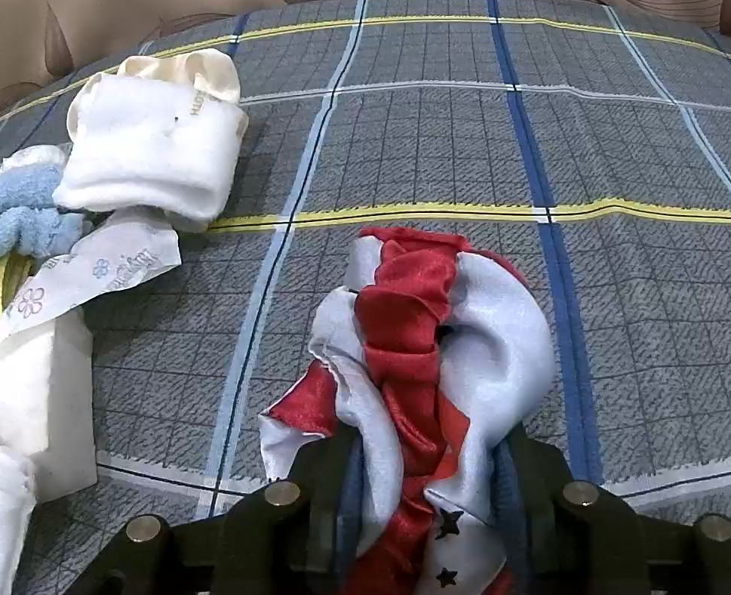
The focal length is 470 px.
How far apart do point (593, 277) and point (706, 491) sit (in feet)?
0.266

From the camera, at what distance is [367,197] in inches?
7.37

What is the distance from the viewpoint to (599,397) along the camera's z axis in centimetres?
11.8

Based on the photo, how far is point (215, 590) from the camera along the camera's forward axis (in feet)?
0.185

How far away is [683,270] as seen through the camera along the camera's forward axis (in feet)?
0.457

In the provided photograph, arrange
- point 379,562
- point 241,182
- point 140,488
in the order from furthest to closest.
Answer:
point 241,182, point 140,488, point 379,562

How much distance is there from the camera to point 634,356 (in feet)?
0.404

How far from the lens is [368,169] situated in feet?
0.654

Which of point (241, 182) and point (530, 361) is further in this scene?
point (241, 182)

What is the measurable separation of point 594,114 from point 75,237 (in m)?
0.262

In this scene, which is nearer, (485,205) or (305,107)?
(485,205)

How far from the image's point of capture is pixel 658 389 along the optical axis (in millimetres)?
115

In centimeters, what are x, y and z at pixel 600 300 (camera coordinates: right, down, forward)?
(7.6, 0.1, 13.8)

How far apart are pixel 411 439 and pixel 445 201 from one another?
0.362 ft

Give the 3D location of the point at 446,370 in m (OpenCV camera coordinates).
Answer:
(0.017, 0.016, 0.099)

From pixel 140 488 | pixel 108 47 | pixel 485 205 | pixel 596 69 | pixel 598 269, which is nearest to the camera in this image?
pixel 140 488

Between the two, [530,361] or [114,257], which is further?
[114,257]

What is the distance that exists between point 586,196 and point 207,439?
165 millimetres

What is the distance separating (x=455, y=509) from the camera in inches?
3.42

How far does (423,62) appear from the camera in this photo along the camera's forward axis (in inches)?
10.25

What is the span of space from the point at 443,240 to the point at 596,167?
0.120m

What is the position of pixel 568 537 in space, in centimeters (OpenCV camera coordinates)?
(3.3, 4.1, 6.6)

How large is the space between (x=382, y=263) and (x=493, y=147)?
121 mm
